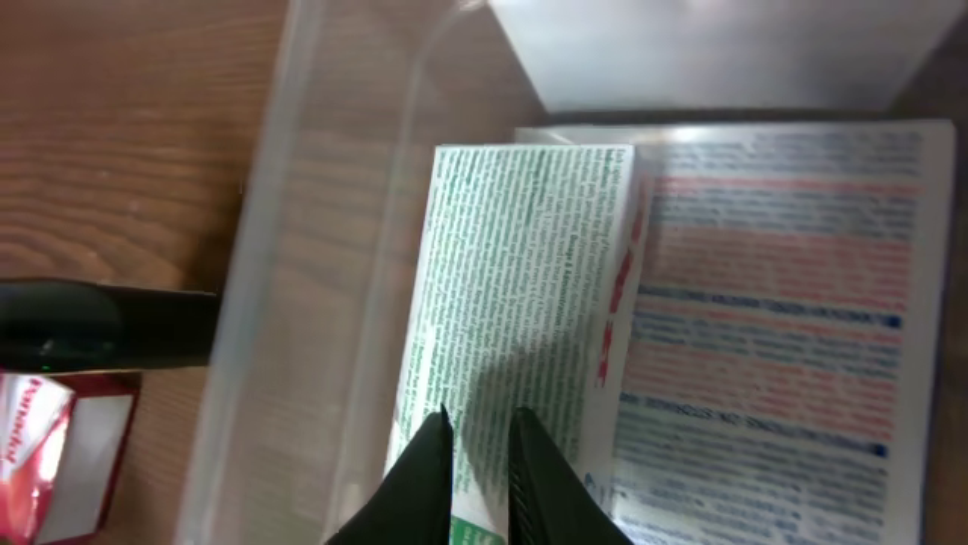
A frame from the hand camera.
From the tips of the fingers, how far forward along the approach axis is the bottle? No need to be exact. Reply in plain English.
The gripper's remaining advance to be level with the bottle is 3 inches.

Is the bottle to the gripper's left or to its right? Reply in plain English.
For alignment with the bottle, the direction of travel is left.

